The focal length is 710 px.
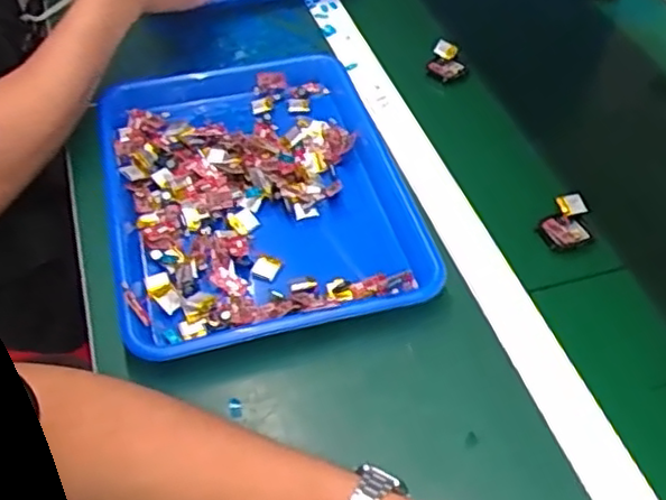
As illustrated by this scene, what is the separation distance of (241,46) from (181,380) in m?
0.433

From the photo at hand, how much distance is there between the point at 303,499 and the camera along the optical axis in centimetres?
40.0

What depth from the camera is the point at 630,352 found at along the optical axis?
0.540 metres

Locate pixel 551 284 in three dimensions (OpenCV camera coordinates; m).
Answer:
(0.178, 0.028, 0.582)

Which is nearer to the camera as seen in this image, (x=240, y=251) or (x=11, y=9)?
(x=240, y=251)

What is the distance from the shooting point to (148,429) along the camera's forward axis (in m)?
0.422

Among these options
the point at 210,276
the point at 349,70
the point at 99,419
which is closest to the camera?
the point at 99,419

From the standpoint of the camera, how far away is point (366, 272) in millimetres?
562

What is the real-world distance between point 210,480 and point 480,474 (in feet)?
0.597

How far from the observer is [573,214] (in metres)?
0.621

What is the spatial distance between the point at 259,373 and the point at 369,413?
85mm

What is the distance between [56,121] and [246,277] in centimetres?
21.6

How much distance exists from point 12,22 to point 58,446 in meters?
0.577

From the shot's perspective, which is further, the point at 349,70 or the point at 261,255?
the point at 349,70

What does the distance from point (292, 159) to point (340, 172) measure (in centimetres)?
5.0

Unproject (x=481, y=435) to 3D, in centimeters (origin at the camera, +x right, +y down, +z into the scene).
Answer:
(10.3, 12.8, 49.3)

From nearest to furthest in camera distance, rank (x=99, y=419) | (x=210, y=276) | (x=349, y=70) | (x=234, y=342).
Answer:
(x=99, y=419), (x=234, y=342), (x=210, y=276), (x=349, y=70)

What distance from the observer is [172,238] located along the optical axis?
0.595 m

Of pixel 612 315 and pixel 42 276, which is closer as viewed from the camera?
pixel 612 315

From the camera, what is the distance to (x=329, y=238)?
23.54 inches

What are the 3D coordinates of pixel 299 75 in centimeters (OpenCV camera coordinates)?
(-3.4, -17.9, 73.1)

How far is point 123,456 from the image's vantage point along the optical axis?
0.414 m

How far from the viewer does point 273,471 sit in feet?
1.347
